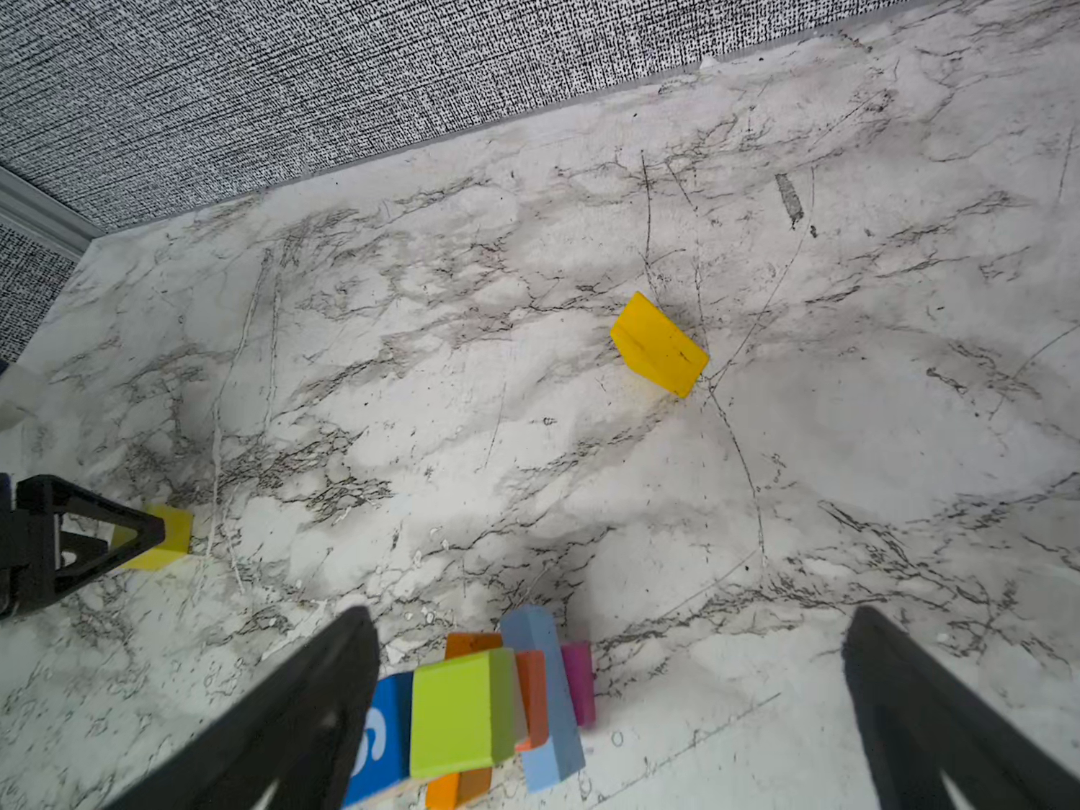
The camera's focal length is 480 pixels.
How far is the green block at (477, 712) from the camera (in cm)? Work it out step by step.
Real size ≈ 3.4 cm
Edge pixels: (412, 720), (513, 708)
Size in pixels = √((513 − 412)² + (720 − 708)²) = 102 px
Distance from the camera = focal length × real size ÷ size in pixels = 480 × 3.4 ÷ 102 = 16.0 cm
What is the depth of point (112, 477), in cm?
40.1
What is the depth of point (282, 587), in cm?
30.6
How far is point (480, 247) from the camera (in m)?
0.386
